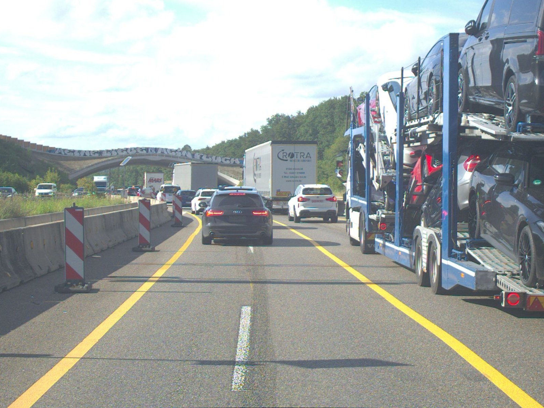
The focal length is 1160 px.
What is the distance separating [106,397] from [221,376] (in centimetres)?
119

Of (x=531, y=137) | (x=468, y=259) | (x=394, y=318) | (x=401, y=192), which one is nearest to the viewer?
(x=531, y=137)

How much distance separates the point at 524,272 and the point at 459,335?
1539 millimetres

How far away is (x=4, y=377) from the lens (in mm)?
9215

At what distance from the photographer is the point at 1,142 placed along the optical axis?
1645cm

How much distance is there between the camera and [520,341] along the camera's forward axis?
1145cm

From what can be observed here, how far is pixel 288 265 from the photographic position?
22438 millimetres

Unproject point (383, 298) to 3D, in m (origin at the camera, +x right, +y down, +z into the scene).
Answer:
(1.53, 1.28, 15.97)

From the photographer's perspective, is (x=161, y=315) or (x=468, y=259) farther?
(x=468, y=259)

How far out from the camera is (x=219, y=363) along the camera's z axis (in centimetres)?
996

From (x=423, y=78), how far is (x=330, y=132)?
127 feet

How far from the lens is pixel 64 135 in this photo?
16.6 metres

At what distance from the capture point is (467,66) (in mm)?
14740

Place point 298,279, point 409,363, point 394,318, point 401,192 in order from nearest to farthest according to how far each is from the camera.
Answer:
point 409,363 < point 394,318 < point 298,279 < point 401,192

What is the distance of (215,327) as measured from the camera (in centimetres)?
1247

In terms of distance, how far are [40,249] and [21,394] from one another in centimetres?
813

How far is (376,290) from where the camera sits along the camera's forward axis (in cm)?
1702

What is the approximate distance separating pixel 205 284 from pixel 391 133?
8.31 m

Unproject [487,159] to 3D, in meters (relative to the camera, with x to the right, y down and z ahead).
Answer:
(3.04, -0.63, 16.43)

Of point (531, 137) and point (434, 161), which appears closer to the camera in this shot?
point (531, 137)

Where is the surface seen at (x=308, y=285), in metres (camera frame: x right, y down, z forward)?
(0.56, 1.24, 17.74)

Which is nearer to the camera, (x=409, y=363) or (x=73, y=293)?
(x=409, y=363)

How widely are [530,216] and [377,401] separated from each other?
5.03m
